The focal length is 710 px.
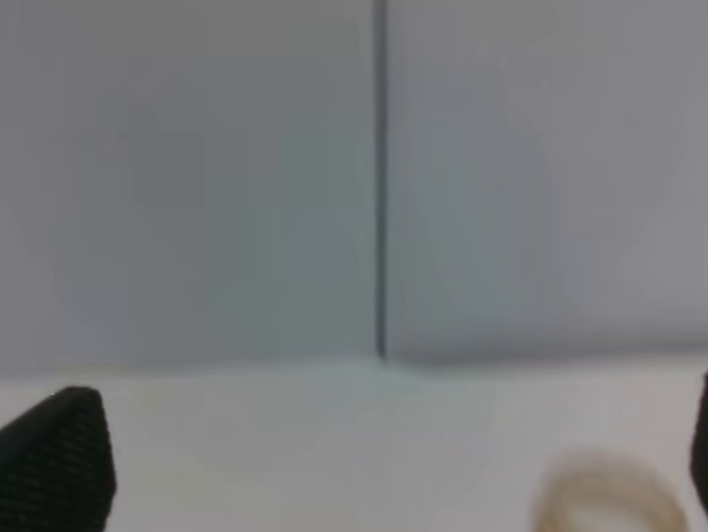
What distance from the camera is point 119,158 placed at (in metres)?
0.473

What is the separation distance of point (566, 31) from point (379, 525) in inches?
12.88

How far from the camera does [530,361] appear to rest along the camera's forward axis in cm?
57.1

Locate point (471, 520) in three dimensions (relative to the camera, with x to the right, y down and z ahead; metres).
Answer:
(0.062, 0.134, 0.381)

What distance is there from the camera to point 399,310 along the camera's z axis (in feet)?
1.786

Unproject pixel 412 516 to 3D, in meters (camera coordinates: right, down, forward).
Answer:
(0.031, 0.132, 0.382)

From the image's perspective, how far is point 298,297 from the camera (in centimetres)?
53.0

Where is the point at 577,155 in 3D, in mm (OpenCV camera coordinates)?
(158, -78, 507)

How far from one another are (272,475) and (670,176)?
13.76 inches

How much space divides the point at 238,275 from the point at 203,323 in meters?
0.047

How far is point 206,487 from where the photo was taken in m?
0.398

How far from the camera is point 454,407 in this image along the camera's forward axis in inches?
19.28

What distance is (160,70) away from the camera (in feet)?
1.482

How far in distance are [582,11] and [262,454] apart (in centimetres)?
34.4

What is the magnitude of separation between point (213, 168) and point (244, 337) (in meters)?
0.133

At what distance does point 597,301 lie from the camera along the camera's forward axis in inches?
22.00

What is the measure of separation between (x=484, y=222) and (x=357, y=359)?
141 millimetres

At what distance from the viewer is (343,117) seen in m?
0.478
